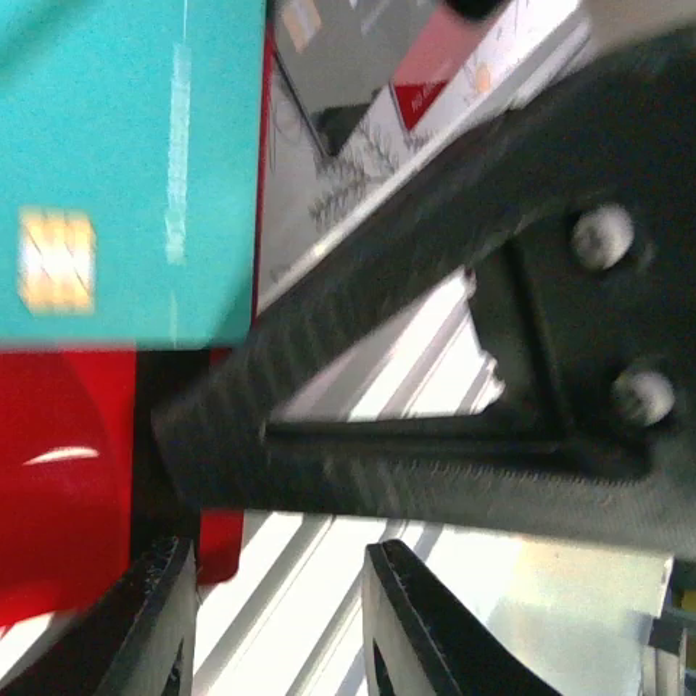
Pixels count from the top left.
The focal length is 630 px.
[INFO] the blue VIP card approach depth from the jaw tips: 0.7 cm
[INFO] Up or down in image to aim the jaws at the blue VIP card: up
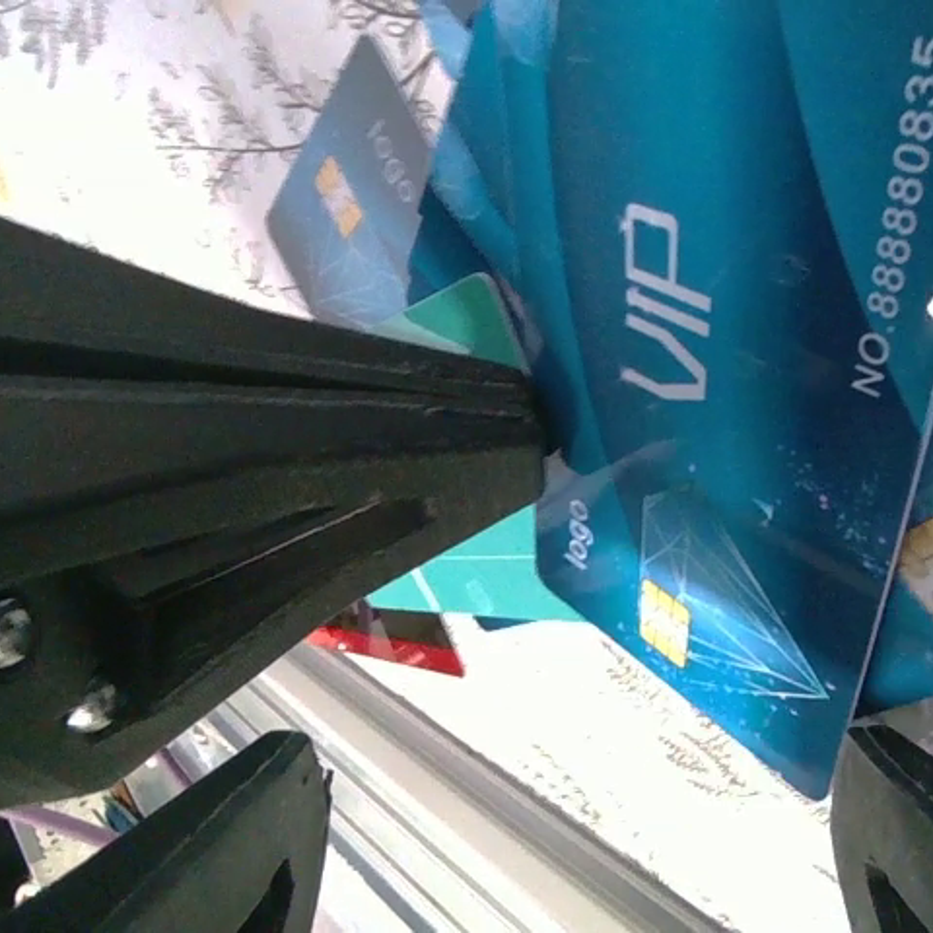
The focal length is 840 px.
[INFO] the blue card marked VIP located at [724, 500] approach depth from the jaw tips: 0.8 cm
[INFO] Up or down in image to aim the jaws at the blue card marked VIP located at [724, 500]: up
